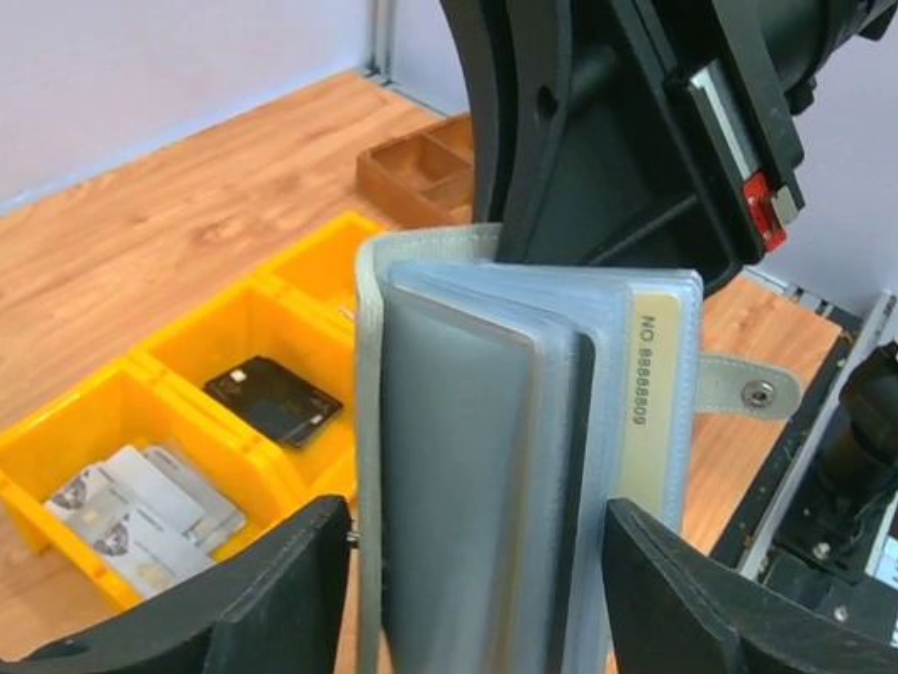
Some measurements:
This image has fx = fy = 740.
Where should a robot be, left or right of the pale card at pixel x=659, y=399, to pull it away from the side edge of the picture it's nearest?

Left.

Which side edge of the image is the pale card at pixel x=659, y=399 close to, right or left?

Right.

